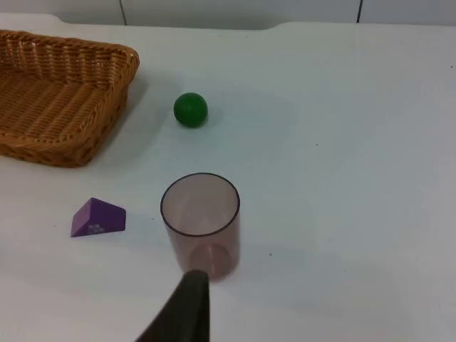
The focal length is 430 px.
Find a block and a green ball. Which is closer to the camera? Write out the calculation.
Block: pixel (97, 217), depth: about 45.5 cm
Green ball: pixel (190, 110), depth: about 55.4 cm
Depths: 45.5 < 55.4
Answer: block
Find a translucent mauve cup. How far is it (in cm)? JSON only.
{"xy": [201, 224], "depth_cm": 43.6}
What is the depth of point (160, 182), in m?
0.518
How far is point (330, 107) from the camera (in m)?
0.590
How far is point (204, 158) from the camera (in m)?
0.540
